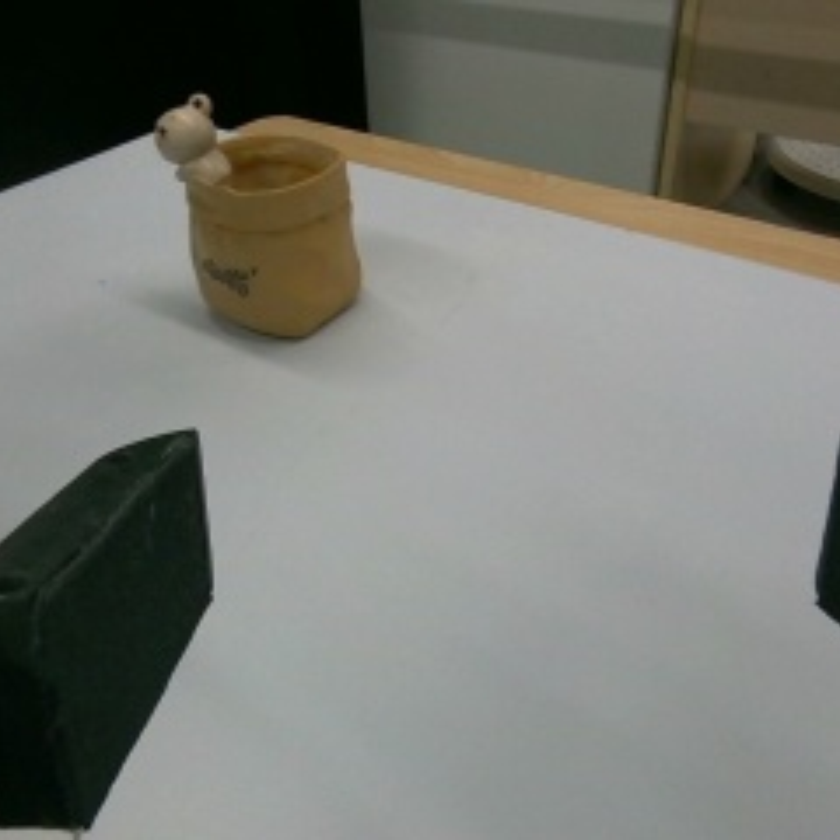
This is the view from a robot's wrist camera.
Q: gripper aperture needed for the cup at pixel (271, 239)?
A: Best guess: 0.076 metres.
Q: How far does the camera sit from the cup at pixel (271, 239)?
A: About 0.337 metres.
